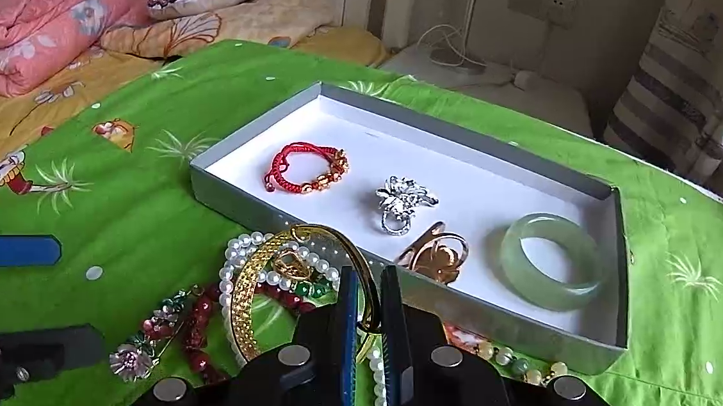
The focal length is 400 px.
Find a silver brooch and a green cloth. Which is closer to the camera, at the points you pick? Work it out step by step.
Silver brooch: pixel (404, 199), depth ~ 27.5 cm
Green cloth: pixel (682, 336), depth ~ 20.4 cm
Compare the depths: 20.4 < 27.5
Closer: green cloth
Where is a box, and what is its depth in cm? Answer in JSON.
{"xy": [615, 272], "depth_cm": 22.6}
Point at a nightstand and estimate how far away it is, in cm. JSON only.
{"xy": [549, 103], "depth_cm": 86.6}
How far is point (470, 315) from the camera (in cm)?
20.0
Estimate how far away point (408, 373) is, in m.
0.075
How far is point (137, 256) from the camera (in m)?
0.223
